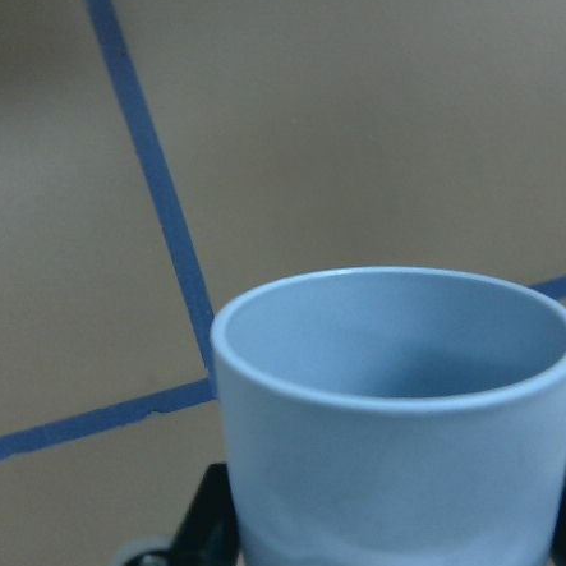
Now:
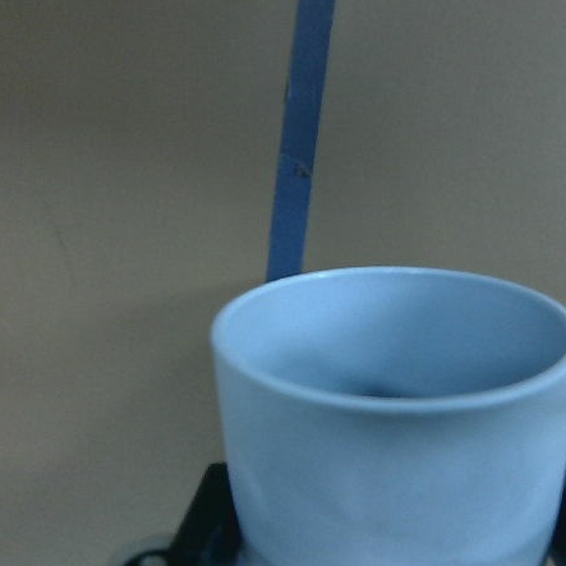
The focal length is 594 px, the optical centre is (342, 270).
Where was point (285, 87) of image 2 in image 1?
[86, 5]
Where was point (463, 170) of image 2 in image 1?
[234, 9]
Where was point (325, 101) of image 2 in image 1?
[117, 3]
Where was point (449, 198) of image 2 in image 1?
[233, 32]
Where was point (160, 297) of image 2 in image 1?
[69, 186]
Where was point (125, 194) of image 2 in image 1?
[14, 125]
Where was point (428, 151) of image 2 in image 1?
[203, 6]
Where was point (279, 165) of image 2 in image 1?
[106, 60]
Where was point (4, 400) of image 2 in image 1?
out of view
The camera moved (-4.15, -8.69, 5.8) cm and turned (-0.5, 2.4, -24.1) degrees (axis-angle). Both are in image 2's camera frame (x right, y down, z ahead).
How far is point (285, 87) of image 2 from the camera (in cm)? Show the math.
Same point in image 1: (86, 5)
Lens distortion: small
With the camera's turn undone = (86, 5) rotated by (0.5, -2.4, 24.1) degrees = (191, -93)
Parallax in y = -93 − 87 = -180 px
Pixels from centre = -93 − 270 = -363 px
Depth = (focal length × move down − pixels from centre × move ahead) / parallax = (594 × (-8.69) − (-363) × 5.8) / (-180) = (-5161.86 − (-2105.4)) / (-180) = -3056.46 / (-180) = 17.0 cm
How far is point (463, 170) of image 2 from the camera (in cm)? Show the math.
Same point in image 1: (234, 9)
Lens distortion: small
With the camera's turn undone = (234, 9) rotated by (0.5, -2.4, 24.1) degrees = (327, -25)
Parallax in y = -25 − 170 = -195 px
Pixels from centre = -25 − 270 = -295 px
Depth = (focal length × move down − pixels from centre × move ahead) / parallax = (594 × (-8.69) − (-295) × 5.8) / (-195) = (-5161.86 − (-1711)) / (-195) = -3450.86 / (-195) = 17.7 cm
